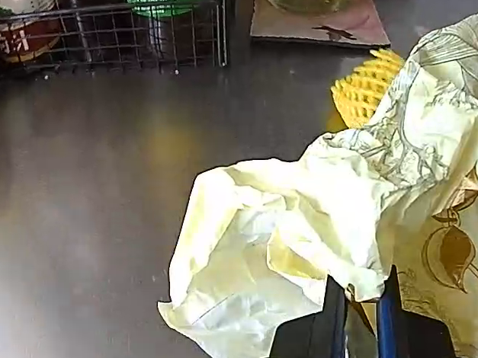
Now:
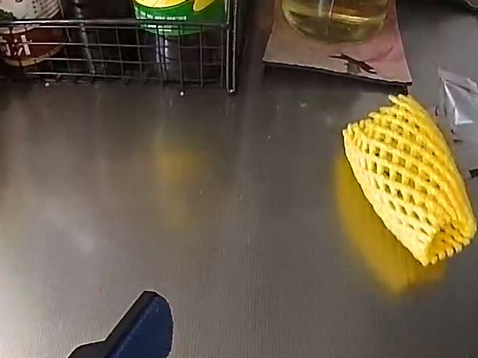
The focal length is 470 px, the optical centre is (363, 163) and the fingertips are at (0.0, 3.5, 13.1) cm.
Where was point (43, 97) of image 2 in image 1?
[42, 91]
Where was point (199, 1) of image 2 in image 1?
out of view
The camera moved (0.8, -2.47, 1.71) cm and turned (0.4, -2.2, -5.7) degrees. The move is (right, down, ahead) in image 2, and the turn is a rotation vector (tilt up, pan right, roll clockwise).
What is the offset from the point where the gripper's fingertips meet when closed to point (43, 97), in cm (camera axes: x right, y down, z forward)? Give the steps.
Match in image 1: (42, 91)
Lens distortion: large, but it has little effect on this depth
Corrected for the turn = (42, 91) rotated by (-0.4, 2.2, 5.7) degrees = (76, 66)
Disparity in x = 76 - 43 = 33 px
Pixels from centre = 76 - 363 = -287 px
Depth = (focal length * move right - pixels from centre * move ahead) / disparity = (470 * 0.8 - (-287) * 1.71) / 33 = (376 - (-490.77)) / 33 = 866.77 / 33 = 26.3 cm
Right of the camera ~ -21.8 cm
Down from the camera ~ -4.5 cm
From the fingertips = (right, down, depth) - fingertips = (-21.8, -4.5, 26.3) - (0.0, 3.5, 13.1) = (-21.8, -8.0, 13.2) cm
If I closed now, would that point be between the fingertips? no
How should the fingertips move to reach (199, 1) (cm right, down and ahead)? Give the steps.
Match in image 1: out of view, so can't triangulate
Depth by eye ~ 24.1 cm
Right of the camera ~ -9.2 cm
Down from the camera ~ -9.1 cm
From the fingertips = (right, down, depth) - fingertips = (-9.2, -9.1, 24.1) - (0.0, 3.5, 13.1) = (-9.2, -12.6, 11.0) cm
If I closed now, would that point be between the fingertips? no
